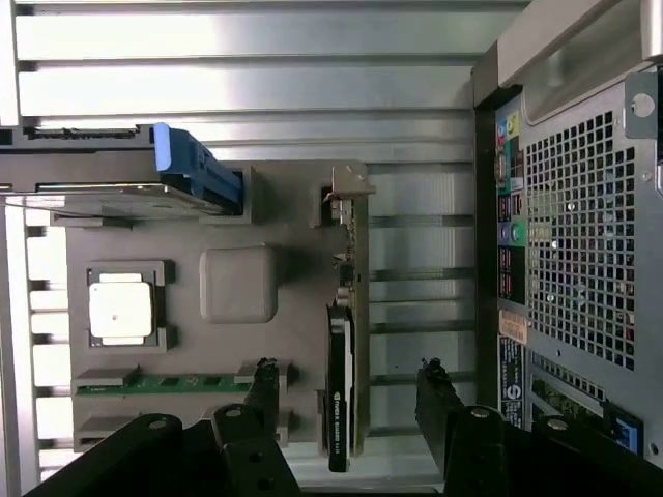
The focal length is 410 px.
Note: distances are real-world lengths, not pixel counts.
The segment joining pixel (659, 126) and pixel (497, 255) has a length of 145 millimetres.
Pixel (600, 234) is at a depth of 186 millimetres.
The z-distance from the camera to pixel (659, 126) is 152 millimetres.
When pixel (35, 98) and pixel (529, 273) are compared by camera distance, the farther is pixel (35, 98).
